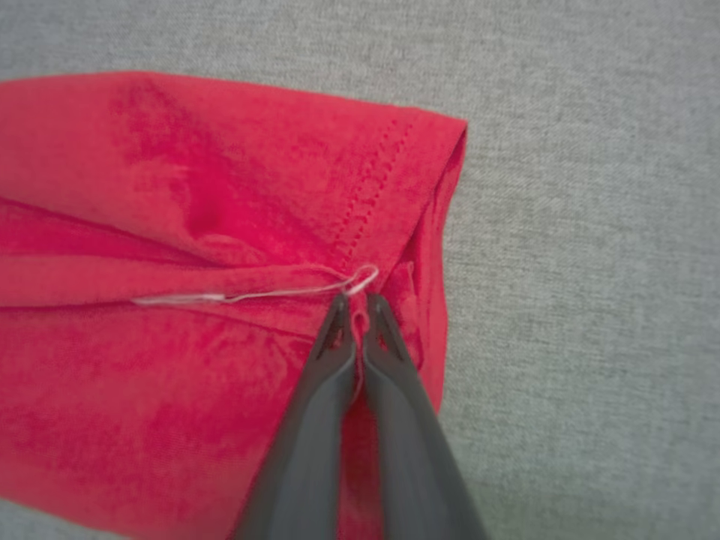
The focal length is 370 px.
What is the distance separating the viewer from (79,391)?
4.10 inches

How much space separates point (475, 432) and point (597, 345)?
0.132 feet

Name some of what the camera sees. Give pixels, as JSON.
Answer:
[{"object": "loose white thread", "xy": [255, 295]}]

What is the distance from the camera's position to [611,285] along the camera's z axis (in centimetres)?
10.2

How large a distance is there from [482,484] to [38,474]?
0.13 meters

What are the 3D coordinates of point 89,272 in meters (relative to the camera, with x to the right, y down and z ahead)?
(-0.079, 0.001, 0.102)

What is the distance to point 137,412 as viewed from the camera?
0.337 ft

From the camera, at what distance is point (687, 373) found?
9.8 centimetres

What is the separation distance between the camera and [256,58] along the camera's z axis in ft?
0.39

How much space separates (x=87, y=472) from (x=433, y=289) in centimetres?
11.4

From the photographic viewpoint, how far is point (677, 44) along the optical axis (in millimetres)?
112

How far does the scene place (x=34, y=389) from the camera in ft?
0.34

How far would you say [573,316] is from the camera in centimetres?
10.1

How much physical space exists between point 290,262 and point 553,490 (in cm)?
9.2

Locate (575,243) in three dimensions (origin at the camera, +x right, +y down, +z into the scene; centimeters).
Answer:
(6.0, -0.7, 10.4)
